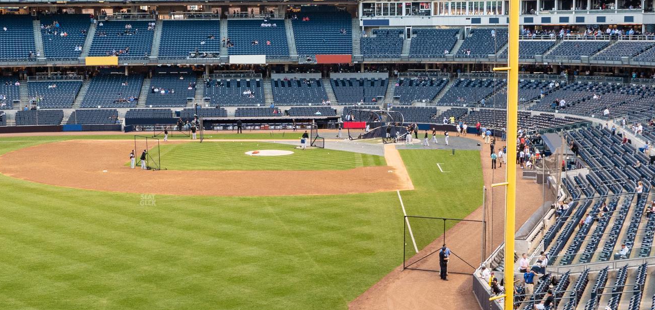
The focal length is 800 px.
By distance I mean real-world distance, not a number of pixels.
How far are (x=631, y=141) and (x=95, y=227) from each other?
2969cm

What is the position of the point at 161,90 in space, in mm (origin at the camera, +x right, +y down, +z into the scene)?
(-15368, -5972, 72936)

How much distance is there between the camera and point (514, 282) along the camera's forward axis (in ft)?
73.7

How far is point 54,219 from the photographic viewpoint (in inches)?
1263

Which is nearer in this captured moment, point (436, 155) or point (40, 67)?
point (436, 155)

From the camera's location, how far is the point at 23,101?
228 ft

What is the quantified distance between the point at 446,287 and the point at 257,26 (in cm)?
5790

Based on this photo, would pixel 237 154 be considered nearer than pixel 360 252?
No

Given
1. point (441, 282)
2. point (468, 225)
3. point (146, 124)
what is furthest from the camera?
point (146, 124)

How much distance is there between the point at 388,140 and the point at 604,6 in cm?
2552

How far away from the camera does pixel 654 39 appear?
6530 cm

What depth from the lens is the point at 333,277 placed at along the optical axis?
82.8ft

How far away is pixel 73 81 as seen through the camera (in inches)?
2889

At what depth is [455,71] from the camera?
3020 inches

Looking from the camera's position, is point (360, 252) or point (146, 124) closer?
point (360, 252)

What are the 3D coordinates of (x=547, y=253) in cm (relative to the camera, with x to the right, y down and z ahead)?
(673, 304, 2505)

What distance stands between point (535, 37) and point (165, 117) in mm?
34397

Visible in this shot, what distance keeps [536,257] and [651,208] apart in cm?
611

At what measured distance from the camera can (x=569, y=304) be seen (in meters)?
20.4

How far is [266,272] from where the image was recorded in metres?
25.1

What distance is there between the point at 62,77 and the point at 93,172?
3269 cm

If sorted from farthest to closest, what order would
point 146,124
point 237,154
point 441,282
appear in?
point 146,124, point 237,154, point 441,282

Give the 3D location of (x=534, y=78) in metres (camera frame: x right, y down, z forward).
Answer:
(18.54, -6.85, 73.29)
